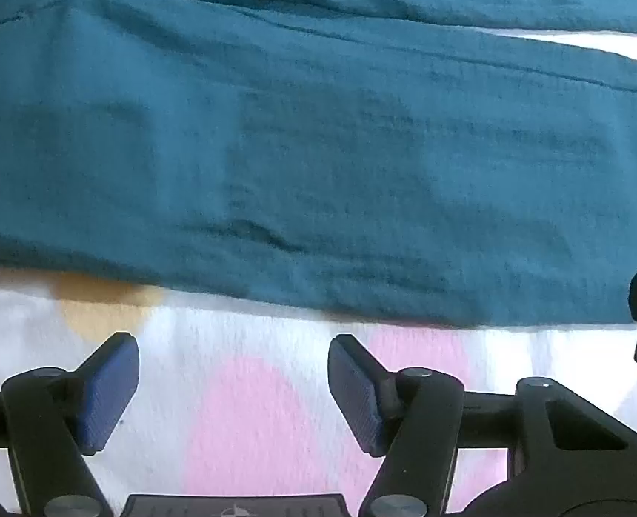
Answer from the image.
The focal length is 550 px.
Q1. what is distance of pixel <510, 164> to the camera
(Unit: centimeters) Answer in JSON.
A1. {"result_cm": 30.4}

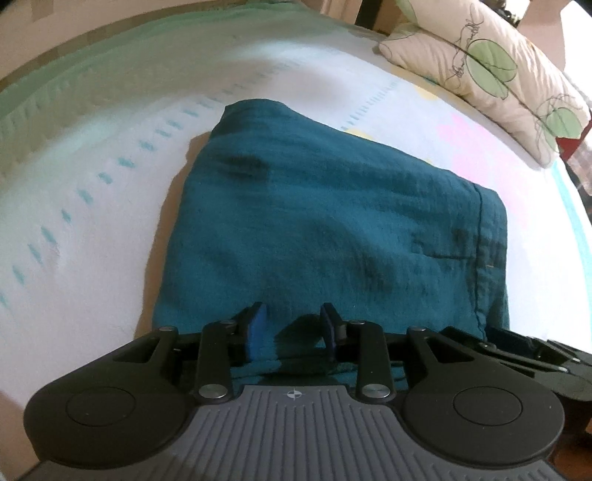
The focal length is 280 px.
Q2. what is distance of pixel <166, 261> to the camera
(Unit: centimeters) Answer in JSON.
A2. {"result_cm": 15.3}

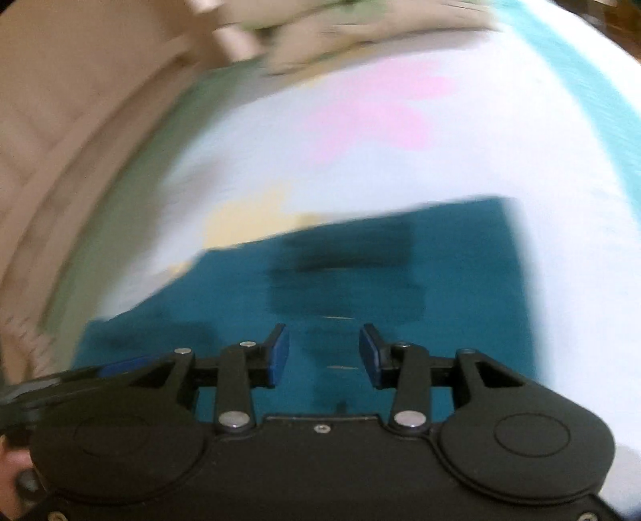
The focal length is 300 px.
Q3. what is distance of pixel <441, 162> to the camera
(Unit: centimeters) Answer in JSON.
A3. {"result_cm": 27.4}

